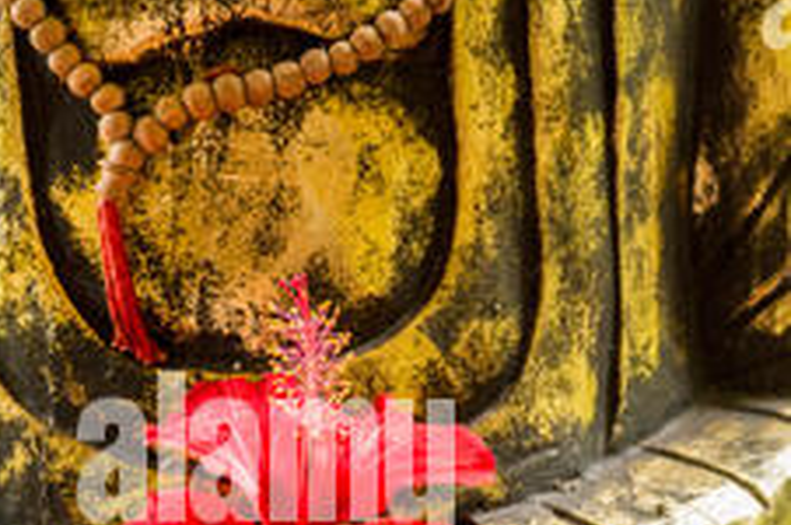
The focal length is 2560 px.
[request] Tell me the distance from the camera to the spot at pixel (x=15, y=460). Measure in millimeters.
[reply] roughly 743 mm
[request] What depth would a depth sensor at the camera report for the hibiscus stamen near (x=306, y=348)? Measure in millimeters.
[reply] roughly 680 mm
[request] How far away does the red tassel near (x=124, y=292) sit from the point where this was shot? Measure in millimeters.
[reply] roughly 708 mm
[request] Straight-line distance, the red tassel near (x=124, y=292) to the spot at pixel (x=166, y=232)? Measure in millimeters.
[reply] roughly 23 mm
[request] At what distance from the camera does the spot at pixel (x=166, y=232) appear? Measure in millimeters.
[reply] roughly 717 mm
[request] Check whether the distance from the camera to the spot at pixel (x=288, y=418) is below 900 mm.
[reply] yes
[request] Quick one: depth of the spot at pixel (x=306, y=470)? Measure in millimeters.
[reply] roughly 670 mm
